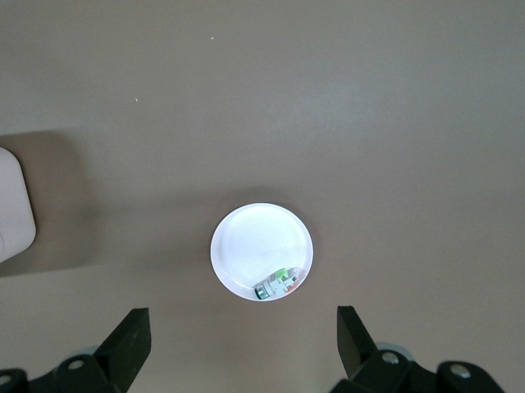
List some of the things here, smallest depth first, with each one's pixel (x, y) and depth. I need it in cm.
- white plastic container: [17, 225]; 52.8 cm
- white plate: [255, 241]; 58.4 cm

